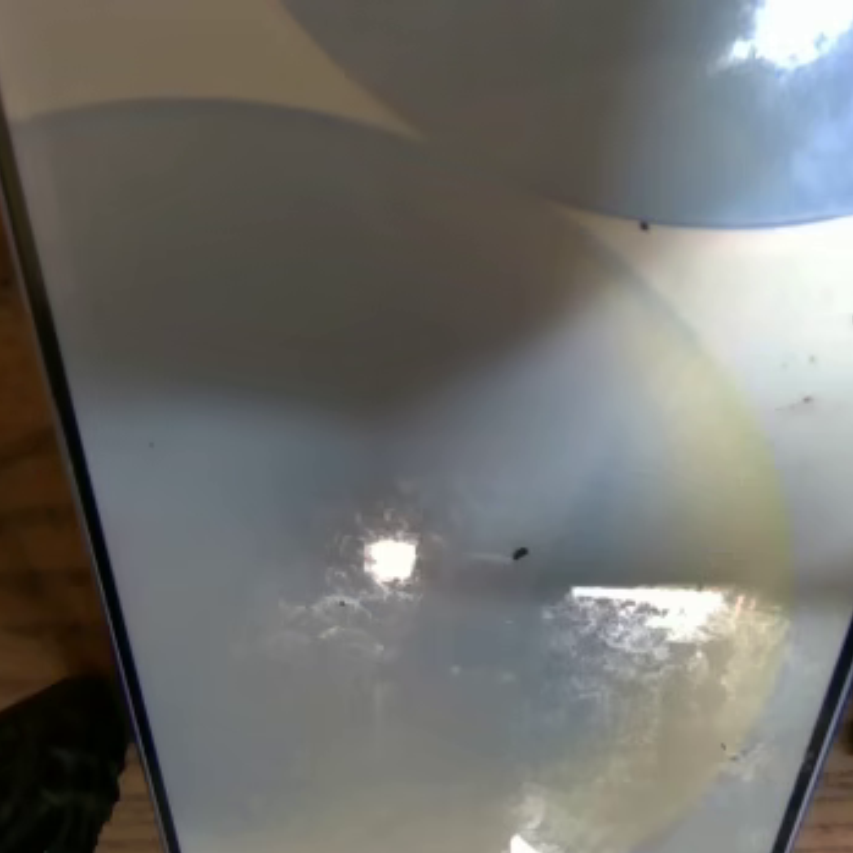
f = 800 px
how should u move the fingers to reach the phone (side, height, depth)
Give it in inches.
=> 0.1 in right, 2.2 in up, 0.4 in back
